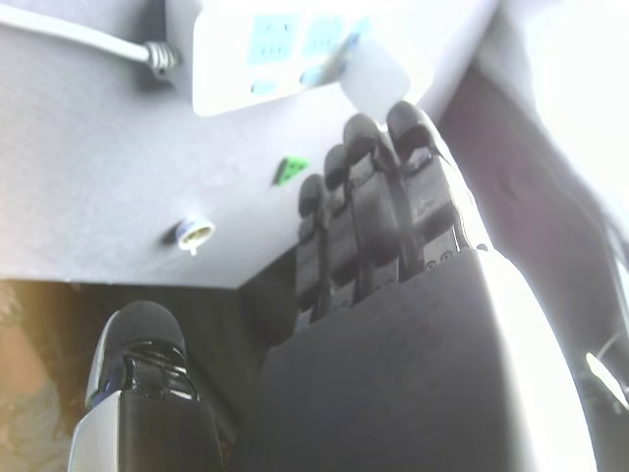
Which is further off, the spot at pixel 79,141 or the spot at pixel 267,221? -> Out of the spot at pixel 79,141 and the spot at pixel 267,221, the one further from the camera is the spot at pixel 267,221.
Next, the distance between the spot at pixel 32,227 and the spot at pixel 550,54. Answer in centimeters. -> The spot at pixel 550,54 lies at a distance from the spot at pixel 32,227 of about 63.7 cm.
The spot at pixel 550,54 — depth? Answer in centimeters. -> The depth of the spot at pixel 550,54 is 46.2 cm.
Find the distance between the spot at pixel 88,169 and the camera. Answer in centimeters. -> In camera coordinates, the spot at pixel 88,169 has a depth of 22.1 cm.
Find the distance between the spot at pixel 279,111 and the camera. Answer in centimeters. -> The spot at pixel 279,111 has a depth from the camera of 31.1 cm.
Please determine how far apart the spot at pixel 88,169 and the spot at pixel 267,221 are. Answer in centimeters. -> The spot at pixel 88,169 and the spot at pixel 267,221 are 32.0 cm apart.
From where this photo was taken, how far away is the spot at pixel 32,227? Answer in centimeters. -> Relative to the camera, the spot at pixel 32,227 sits at a depth of 22.8 cm.
